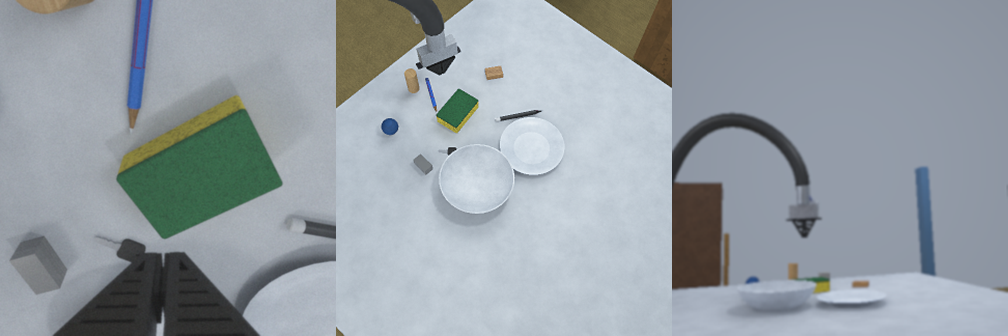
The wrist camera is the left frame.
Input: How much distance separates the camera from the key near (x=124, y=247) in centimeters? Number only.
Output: 30.6
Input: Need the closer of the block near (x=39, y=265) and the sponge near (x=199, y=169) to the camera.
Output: sponge
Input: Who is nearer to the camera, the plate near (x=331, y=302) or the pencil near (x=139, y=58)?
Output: pencil
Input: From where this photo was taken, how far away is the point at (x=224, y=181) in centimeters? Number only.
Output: 23.3
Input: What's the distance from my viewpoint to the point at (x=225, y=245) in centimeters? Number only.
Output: 30.7
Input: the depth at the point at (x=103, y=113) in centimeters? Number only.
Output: 24.9
